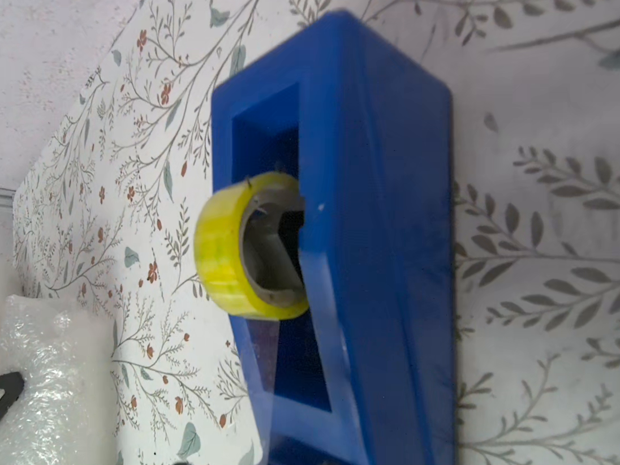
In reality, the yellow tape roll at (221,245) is 1 inch wide.
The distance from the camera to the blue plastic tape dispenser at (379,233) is 4 inches.
